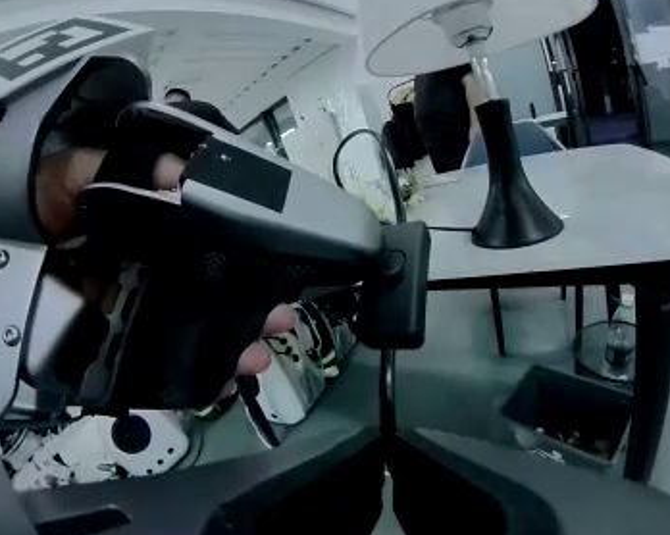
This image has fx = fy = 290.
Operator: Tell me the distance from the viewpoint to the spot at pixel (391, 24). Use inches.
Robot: about 6.8 inches
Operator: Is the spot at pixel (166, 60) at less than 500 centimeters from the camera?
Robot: yes
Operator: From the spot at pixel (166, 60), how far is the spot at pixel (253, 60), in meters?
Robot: about 1.253 meters
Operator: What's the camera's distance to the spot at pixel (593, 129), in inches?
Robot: about 85.5 inches
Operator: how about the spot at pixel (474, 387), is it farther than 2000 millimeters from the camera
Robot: no
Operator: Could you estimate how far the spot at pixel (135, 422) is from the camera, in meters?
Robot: about 1.109 meters
